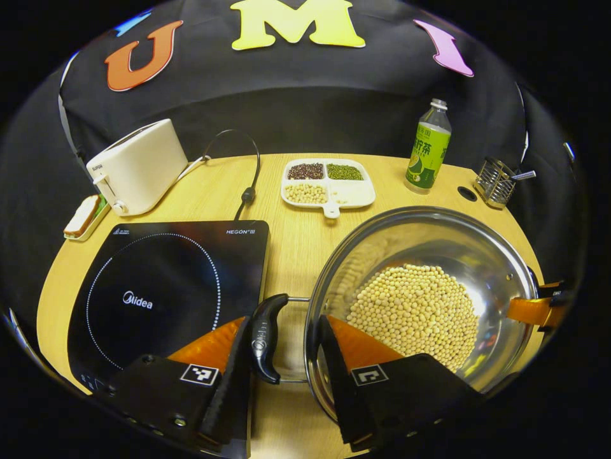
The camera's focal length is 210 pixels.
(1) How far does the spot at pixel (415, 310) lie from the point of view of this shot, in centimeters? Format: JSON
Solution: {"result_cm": 16.4}
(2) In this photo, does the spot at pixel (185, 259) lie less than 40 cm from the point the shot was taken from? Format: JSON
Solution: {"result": true}
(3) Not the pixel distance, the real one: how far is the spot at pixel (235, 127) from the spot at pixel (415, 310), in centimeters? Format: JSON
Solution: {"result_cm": 55.6}
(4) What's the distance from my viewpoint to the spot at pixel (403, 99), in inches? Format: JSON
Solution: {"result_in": 14.9}
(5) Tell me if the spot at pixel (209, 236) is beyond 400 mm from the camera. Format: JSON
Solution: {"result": false}
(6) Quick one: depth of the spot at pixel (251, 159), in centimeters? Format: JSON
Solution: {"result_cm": 43.6}
